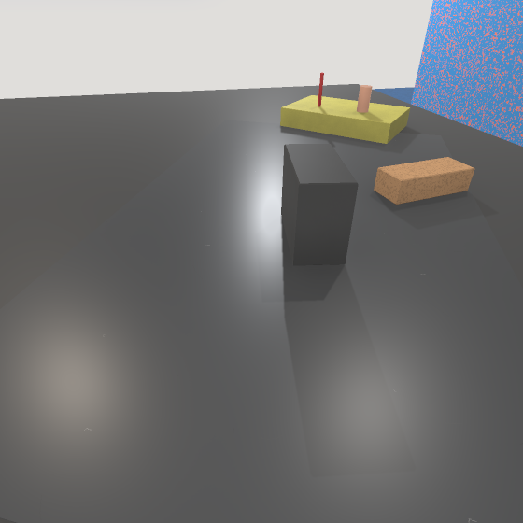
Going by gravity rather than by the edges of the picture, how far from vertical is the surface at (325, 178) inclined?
About 89 degrees.
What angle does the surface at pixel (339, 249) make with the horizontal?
About 90 degrees.
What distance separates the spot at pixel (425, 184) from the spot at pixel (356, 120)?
About 193 millimetres.
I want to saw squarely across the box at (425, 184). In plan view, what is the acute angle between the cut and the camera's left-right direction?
About 67 degrees.
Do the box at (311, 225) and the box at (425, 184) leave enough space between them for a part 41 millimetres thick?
Yes.
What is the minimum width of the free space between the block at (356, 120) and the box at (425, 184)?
About 118 millimetres.
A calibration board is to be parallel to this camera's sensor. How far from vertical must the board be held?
About 34 degrees.
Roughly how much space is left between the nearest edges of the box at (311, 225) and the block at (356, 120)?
About 225 millimetres.
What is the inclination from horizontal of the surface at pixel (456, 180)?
About 90 degrees.
